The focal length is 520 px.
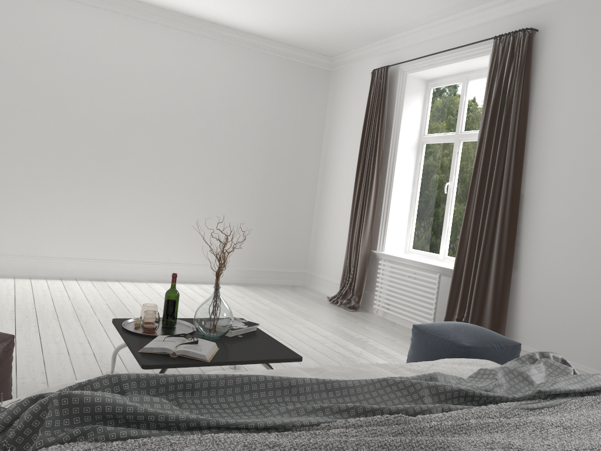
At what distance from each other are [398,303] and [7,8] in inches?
191

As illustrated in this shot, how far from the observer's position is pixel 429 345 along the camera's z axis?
11.0ft

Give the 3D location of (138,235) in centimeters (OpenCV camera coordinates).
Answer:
(-184, 11, 591)

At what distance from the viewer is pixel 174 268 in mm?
6135

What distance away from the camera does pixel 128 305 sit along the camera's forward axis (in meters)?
4.67

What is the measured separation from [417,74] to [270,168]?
2.14m

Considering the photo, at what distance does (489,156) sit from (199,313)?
2.84 m

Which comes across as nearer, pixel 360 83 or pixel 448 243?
pixel 448 243

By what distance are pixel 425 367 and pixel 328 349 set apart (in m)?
2.04

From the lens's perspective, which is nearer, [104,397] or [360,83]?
[104,397]

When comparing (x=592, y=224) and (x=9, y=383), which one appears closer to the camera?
(x=9, y=383)

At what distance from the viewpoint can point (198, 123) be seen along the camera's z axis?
20.1 feet

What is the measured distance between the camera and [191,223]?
619cm

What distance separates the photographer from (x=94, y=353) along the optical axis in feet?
10.8

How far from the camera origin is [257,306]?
17.5 feet

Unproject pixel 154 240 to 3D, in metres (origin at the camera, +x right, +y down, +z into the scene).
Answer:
(-1.69, 0.17, 5.99)

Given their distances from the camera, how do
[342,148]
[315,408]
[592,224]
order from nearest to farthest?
1. [315,408]
2. [592,224]
3. [342,148]

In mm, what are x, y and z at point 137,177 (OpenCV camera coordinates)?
(-1833, -536, 5836)

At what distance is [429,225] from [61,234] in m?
3.91

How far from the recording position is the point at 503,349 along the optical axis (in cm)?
327

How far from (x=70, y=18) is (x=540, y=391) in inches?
218

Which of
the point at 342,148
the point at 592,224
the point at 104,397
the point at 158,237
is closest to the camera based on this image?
the point at 104,397

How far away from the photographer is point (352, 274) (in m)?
5.88
